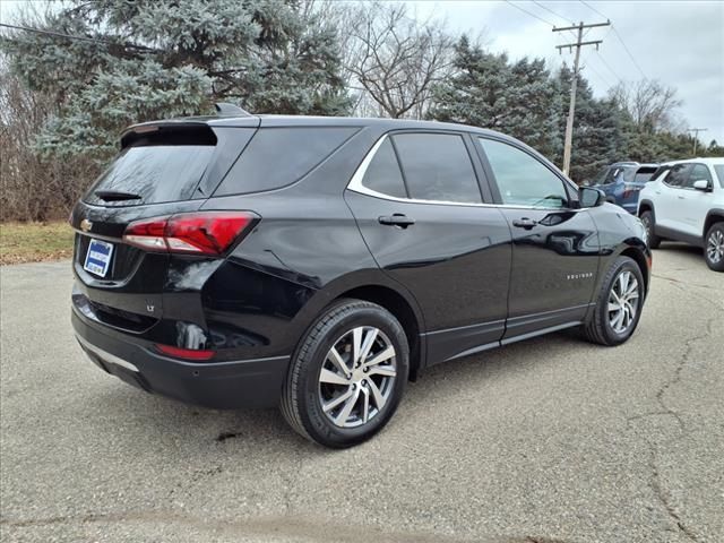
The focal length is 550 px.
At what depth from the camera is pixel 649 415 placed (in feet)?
10.6

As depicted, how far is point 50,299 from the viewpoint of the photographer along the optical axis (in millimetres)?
6488

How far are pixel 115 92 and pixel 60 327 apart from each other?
20.4 feet

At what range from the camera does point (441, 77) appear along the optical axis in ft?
93.7

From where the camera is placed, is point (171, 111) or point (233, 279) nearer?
point (233, 279)

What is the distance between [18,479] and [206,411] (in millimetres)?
1022

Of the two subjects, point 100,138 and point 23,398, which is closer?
point 23,398

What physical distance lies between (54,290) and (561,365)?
6191 millimetres

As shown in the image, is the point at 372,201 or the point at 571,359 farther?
the point at 571,359

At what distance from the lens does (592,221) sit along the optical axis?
427 cm

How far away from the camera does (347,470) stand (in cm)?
270

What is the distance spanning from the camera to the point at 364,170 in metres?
2.95

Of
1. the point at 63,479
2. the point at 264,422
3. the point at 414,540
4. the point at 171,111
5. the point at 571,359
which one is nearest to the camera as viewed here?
the point at 414,540

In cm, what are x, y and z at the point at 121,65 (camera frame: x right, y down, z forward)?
(-461, -396, 1048)

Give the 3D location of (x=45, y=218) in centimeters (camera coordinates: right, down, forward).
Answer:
(-845, -141, 1459)

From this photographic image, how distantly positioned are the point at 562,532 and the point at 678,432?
1.25 metres

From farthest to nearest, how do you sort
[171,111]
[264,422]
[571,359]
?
1. [171,111]
2. [571,359]
3. [264,422]

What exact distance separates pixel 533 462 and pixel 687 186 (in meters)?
8.28

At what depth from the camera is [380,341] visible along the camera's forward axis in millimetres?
2955

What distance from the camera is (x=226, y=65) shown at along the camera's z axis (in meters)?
10.9

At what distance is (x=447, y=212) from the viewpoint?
10.6 ft

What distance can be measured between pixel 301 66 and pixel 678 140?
156 feet

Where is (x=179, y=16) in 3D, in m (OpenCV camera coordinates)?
(-3.29, -4.60, 9.84)
